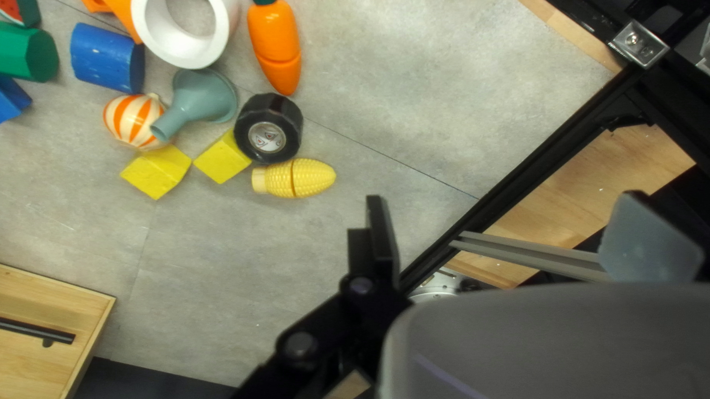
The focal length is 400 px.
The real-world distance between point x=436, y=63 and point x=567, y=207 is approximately 0.22 m.
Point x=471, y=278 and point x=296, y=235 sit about 0.23 m from each other.
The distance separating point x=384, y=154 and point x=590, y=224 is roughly 0.24 m.
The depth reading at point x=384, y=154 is 0.38 m.
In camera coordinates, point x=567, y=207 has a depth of 0.41 m.
